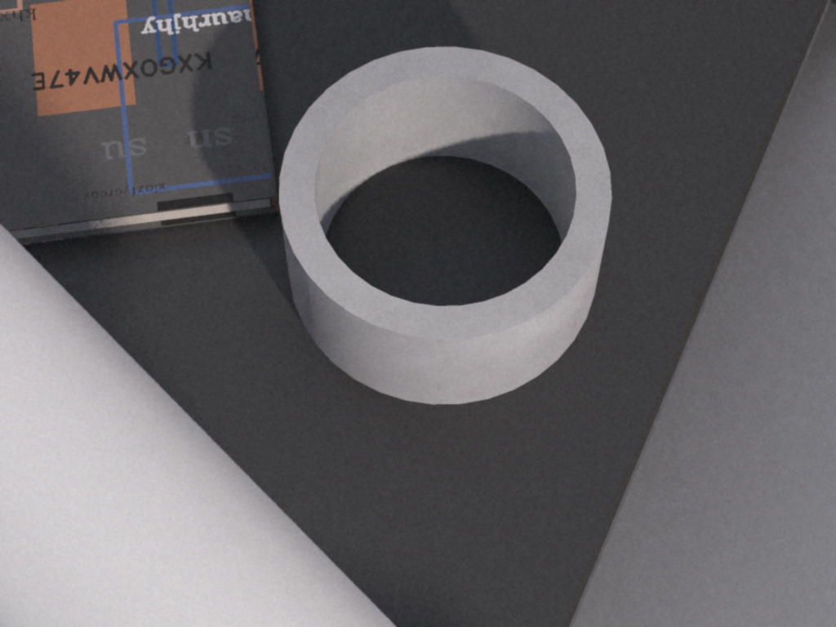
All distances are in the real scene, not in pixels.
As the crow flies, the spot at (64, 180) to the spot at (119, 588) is 35 centimeters.
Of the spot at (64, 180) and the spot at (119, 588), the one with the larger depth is the spot at (64, 180).
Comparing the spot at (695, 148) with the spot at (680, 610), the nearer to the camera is the spot at (695, 148).
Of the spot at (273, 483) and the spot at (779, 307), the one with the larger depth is the spot at (779, 307).
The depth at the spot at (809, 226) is 130 centimeters.
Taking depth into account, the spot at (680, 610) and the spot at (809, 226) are 29 centimeters apart.
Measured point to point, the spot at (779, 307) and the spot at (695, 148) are 68 centimeters apart.
